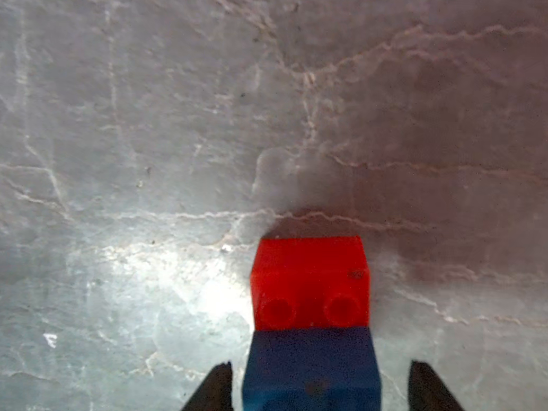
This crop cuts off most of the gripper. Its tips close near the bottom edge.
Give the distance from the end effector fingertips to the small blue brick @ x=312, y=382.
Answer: 17 millimetres
